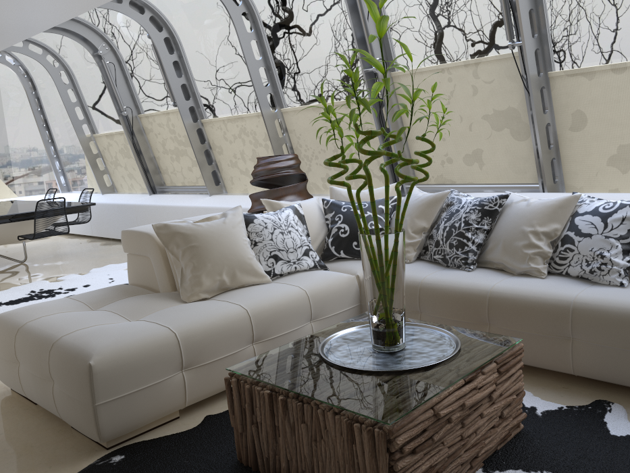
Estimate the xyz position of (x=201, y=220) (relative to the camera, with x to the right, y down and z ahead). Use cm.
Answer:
(-72, -10, 381)

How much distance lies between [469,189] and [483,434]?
3.40 meters

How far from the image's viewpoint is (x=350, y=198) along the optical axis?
255cm

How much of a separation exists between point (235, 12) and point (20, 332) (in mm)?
4233

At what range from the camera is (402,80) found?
18.1ft

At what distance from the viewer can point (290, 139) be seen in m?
6.94

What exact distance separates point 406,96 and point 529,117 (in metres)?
2.76

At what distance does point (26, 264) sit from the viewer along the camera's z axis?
26.7 ft

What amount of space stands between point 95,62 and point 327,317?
7023 millimetres

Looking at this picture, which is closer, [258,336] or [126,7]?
[258,336]

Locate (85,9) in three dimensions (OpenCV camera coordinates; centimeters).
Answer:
(-242, -240, 631)

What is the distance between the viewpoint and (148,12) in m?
7.24

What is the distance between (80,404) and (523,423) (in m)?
2.02

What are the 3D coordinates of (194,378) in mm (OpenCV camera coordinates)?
(-607, 714, 3043)

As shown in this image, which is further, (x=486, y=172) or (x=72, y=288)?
(x=72, y=288)

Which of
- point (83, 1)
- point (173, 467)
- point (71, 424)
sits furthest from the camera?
point (83, 1)

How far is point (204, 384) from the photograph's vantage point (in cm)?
309

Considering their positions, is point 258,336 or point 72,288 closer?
point 258,336

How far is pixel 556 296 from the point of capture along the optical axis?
307 centimetres

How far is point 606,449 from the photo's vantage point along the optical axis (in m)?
2.45

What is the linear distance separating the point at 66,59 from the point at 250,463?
342 inches

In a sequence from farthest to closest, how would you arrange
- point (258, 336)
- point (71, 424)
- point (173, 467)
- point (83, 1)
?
point (83, 1), point (258, 336), point (71, 424), point (173, 467)

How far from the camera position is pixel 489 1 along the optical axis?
473cm
